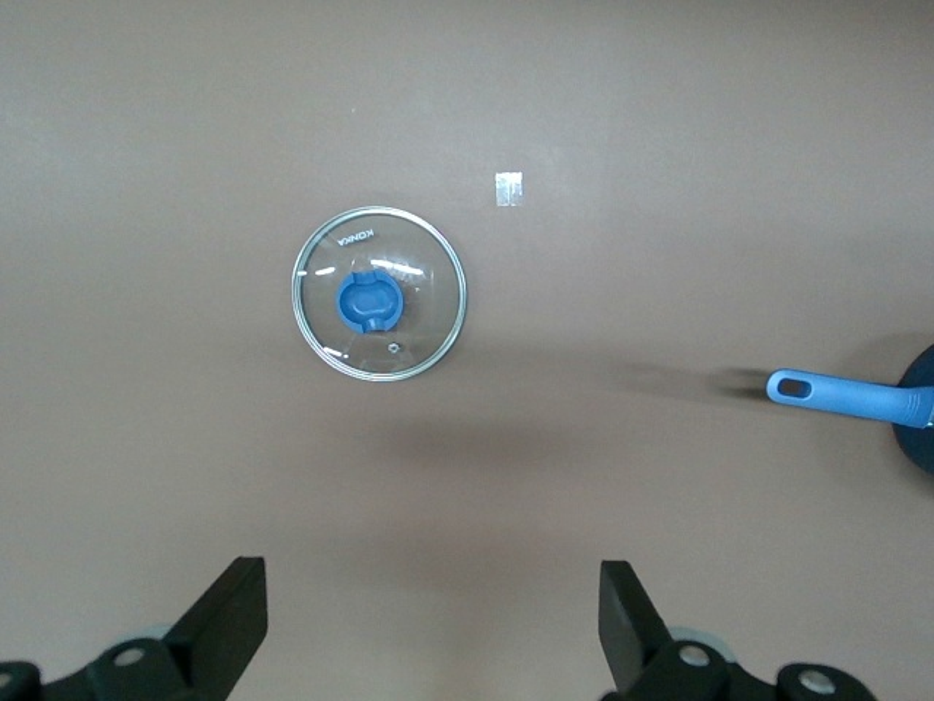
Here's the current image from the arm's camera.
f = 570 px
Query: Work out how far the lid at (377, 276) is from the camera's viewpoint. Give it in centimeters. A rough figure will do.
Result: 50cm
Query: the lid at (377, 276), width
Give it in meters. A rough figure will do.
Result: 0.17m
